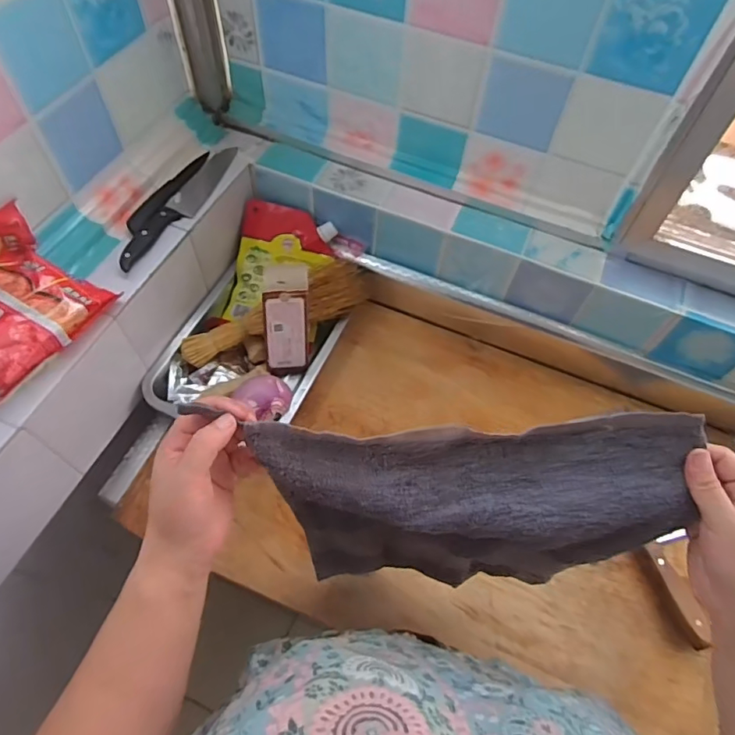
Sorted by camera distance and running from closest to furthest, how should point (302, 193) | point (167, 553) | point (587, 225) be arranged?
point (167, 553) < point (587, 225) < point (302, 193)

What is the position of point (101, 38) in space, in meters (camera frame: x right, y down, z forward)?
(-0.294, -0.364, 0.576)

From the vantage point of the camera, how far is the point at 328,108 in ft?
2.366

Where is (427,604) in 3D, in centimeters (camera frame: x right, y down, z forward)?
(7.0, 27.6, 60.6)

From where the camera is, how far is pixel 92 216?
0.630 meters

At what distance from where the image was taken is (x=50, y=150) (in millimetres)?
565

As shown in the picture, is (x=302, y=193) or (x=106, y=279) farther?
(x=302, y=193)

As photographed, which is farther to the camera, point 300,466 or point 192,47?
point 192,47

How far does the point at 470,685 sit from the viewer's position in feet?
1.205

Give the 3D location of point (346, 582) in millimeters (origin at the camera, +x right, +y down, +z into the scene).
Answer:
(-25, 253, 611)

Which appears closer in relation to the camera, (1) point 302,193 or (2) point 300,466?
(2) point 300,466

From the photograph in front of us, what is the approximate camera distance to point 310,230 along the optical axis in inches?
29.79

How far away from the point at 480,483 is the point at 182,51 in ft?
2.191

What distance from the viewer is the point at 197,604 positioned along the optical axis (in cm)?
38.8

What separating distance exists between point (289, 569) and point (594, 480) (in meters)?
0.375

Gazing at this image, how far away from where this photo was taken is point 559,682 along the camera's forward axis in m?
0.574

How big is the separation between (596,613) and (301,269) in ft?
1.800

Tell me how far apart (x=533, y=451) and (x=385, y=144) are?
49.7 cm

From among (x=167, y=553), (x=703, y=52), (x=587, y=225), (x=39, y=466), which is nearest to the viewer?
(x=167, y=553)

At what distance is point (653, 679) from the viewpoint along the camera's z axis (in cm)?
57.6

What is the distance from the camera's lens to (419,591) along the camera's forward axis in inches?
24.06

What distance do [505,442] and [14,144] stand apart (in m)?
0.560

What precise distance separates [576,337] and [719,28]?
36.8 cm
